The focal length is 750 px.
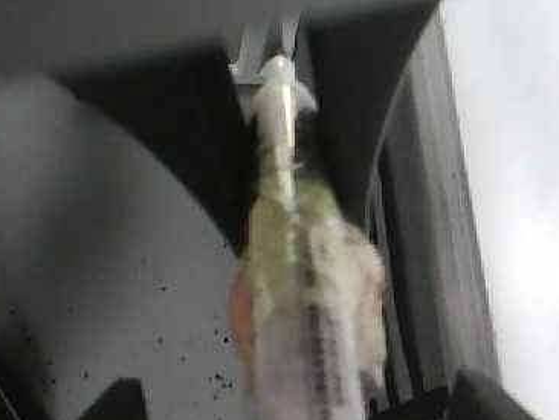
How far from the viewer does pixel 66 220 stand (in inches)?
44.63

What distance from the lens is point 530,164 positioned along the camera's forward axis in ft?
0.906

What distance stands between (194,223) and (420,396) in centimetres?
78.4

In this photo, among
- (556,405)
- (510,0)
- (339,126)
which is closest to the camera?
(339,126)

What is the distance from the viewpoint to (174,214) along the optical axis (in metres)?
1.165

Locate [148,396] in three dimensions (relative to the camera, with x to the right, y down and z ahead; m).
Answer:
(-0.183, 0.262, 1.055)

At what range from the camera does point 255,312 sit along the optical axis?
0.110m

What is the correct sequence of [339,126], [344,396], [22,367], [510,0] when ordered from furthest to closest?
[22,367] > [510,0] > [339,126] > [344,396]

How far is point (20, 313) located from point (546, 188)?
934 millimetres

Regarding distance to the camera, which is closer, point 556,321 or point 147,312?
point 556,321

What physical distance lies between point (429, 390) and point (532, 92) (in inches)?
7.27

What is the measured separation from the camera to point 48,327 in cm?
106.7

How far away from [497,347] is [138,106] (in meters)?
0.200

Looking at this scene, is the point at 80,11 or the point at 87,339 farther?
the point at 87,339

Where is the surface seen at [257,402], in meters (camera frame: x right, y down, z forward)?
(-0.003, 0.026, 0.099)

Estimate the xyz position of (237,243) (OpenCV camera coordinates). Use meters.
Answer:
(-0.007, 0.006, 0.131)

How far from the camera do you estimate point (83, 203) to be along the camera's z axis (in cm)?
114.9

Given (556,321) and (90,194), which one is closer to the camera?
(556,321)

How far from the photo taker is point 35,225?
1122 millimetres

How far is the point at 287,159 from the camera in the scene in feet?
0.414

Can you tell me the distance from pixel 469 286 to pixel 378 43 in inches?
7.61

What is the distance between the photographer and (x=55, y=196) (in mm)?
1145

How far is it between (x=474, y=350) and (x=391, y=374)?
0.600 feet
